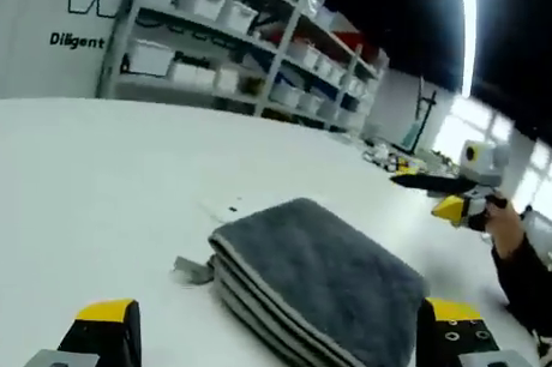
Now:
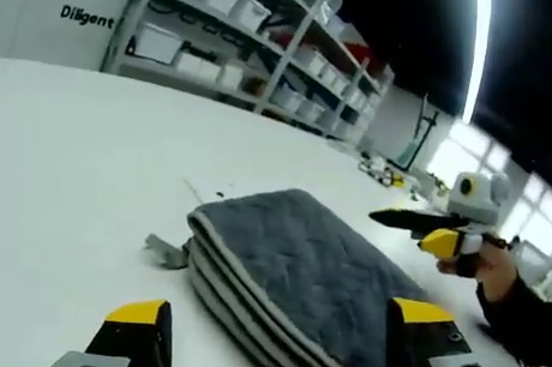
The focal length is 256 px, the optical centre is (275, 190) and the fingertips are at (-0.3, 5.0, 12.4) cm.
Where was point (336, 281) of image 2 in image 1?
[338, 280]
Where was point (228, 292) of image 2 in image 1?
[250, 298]
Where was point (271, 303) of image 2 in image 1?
[286, 304]
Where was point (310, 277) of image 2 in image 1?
[315, 279]
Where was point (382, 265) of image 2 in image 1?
[382, 259]
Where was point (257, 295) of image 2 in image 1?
[274, 299]
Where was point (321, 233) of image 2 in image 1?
[324, 238]
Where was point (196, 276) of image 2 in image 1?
[221, 287]
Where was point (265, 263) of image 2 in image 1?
[278, 271]
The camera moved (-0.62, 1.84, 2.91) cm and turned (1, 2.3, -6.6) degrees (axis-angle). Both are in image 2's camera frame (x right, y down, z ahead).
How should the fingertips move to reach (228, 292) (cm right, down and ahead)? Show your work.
Match in image 1: (250, 298)
Lens distortion: small
With the camera's turn undone = (250, 298) rotated by (-1, -2.3, 6.6) degrees = (227, 300)
Disparity in y = 300 − 292 = 8 px, too small to triangulate
Depth ≈ 14.1 cm
Right of the camera ≈ -2.8 cm
Down from the camera ≈ 6.0 cm
Offset = (right, down, depth) − fingertips = (-2.8, 6.0, 14.1) − (-0.3, 5.0, 12.4) = (-2.5, 1.0, 1.7) cm
Would closing now pinch that exact spot? no
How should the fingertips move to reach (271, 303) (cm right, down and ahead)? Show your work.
Match in image 1: (286, 304)
Lens distortion: small
With the camera's turn undone = (286, 304) rotated by (-1, -2.3, 6.6) degrees = (262, 309)
Disparity in x = 262 − 271 = -9 px, too small to triangulate
Depth ≈ 13.3 cm
Right of the camera ≈ -0.2 cm
Down from the camera ≈ 6.3 cm
Offset = (right, down, depth) − fingertips = (-0.2, 6.3, 13.3) − (-0.3, 5.0, 12.4) = (0.1, 1.3, 0.9) cm
Would closing now pinch that exact spot? maybe
